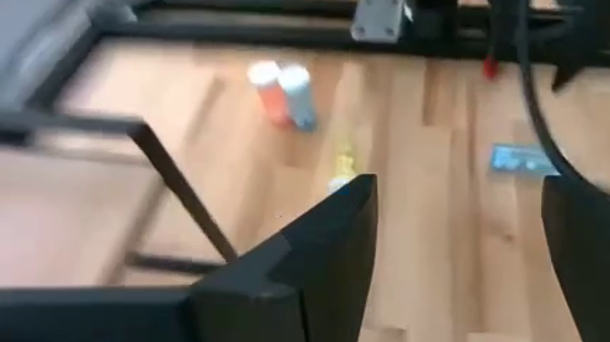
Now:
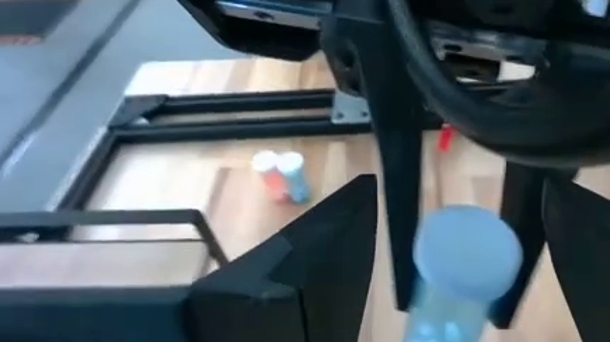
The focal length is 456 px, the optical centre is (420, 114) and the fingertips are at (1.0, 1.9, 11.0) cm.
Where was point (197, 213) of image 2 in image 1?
[145, 129]
